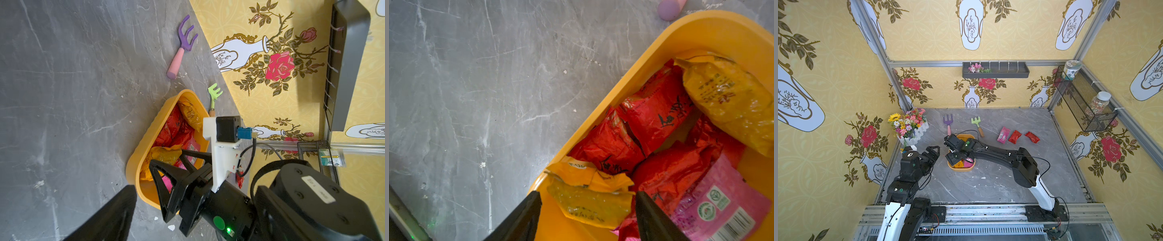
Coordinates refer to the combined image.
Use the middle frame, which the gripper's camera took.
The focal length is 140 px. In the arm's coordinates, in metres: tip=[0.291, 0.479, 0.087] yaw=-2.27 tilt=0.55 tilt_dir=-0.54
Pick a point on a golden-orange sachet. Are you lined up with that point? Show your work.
Golden-orange sachet: at (726, 100)
Spot straight below the gripper: (585, 198)
Error right in the picture ≈ 0.105 m
Error up in the picture ≈ 0.066 m
Picture right, in the arm's axes = (cos(yaw), sin(yaw)) = (cos(-2.27), sin(-2.27)) = (-0.644, -0.765)
Picture up, in the arm's axes = (-sin(yaw), cos(yaw)) = (0.765, -0.644)
Move = error right × picture right + error up × picture up = 0.105 × (-0.644, -0.765) + 0.066 × (0.765, -0.644) = (-0.017, -0.123) m
New position = tip + move = (0.291, 0.479) + (-0.017, -0.123) = (0.274, 0.356) m
Distance to move = √((-0.017)² + (-0.123)²) = 0.124 m
Lined up (within 0.02 m)? 0.124 ≥ 0.02, so no
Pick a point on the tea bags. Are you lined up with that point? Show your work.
Tea bags: at (649, 117)
Spot straight below the gripper: (585, 198)
Error right in the picture ≈ 0.056 m
Error up in the picture ≈ 0.058 m
Picture right, in the arm's axes = (cos(yaw), sin(yaw)) = (cos(-2.27), sin(-2.27)) = (-0.644, -0.765)
Picture up, in the arm's axes = (-sin(yaw), cos(yaw)) = (0.765, -0.644)
Move = error right × picture right + error up × picture up = 0.056 × (-0.644, -0.765) + 0.058 × (0.765, -0.644) = (0.008, -0.080) m
New position = tip + move = (0.291, 0.479) + (0.008, -0.080) = (0.299, 0.399) m
Distance to move = √(0.008² + (-0.080)²) = 0.080 m
Lined up (within 0.02 m)? 0.080 ≥ 0.02, so no
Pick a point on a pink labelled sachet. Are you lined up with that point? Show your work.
Pink labelled sachet: at (722, 200)
Spot straight below the gripper: (585, 198)
Error right in the picture ≈ 0.109 m
Error up in the picture ≈ -0.008 m
Picture right, in the arm's axes = (cos(yaw), sin(yaw)) = (cos(-2.27), sin(-2.27)) = (-0.644, -0.765)
Picture up, in the arm's axes = (-sin(yaw), cos(yaw)) = (0.765, -0.644)
Move = error right × picture right + error up × picture up = 0.109 × (-0.644, -0.765) + (-0.008) × (0.765, -0.644) = (-0.076, -0.078) m
New position = tip + move = (0.291, 0.479) + (-0.076, -0.078) = (0.215, 0.401) m
Distance to move = √((-0.076)² + (-0.078)²) = 0.109 m
Lined up (within 0.02 m)? 0.109 ≥ 0.02, so no
